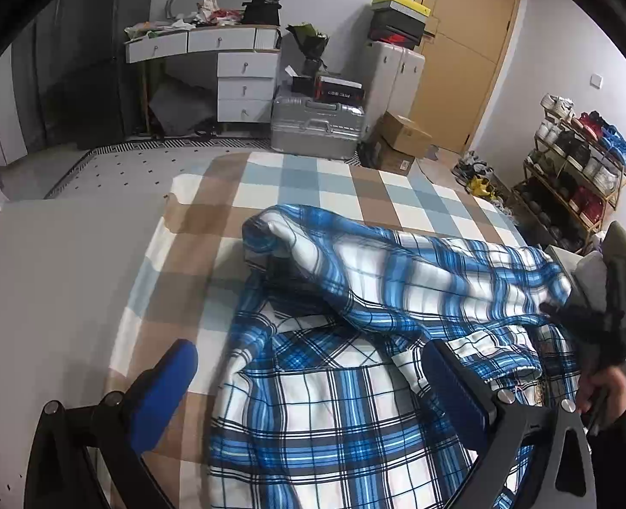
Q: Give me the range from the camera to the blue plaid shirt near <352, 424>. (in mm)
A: About 174 millimetres.
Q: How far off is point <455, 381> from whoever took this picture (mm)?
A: Roughly 72 millimetres.
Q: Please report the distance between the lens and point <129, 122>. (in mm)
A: Roughly 1182 millimetres from the viewpoint.
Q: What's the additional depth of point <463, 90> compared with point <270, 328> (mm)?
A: Point <463, 90> is 1232 millimetres farther back.
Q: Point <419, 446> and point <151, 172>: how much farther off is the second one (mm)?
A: Around 880 millimetres, I think.
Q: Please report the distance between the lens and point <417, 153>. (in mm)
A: 1149 millimetres or so.
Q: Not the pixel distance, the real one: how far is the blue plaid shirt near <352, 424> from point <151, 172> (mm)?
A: Close to 1303 millimetres.
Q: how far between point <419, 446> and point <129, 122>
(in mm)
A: About 1892 millimetres apart.
